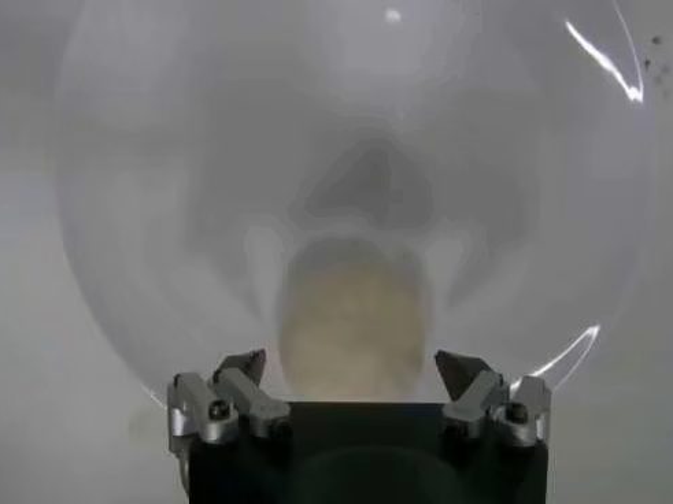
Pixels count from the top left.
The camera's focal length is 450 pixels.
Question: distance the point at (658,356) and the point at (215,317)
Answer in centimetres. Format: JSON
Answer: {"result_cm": 28.1}

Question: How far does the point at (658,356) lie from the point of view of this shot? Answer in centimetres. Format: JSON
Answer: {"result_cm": 29.1}

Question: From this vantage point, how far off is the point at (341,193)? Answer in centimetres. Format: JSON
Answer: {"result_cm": 25.4}

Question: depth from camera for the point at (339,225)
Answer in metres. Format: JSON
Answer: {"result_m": 0.256}

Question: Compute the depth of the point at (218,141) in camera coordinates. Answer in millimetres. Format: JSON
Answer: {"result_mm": 241}

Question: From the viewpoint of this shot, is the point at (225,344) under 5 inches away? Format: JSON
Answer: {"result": false}

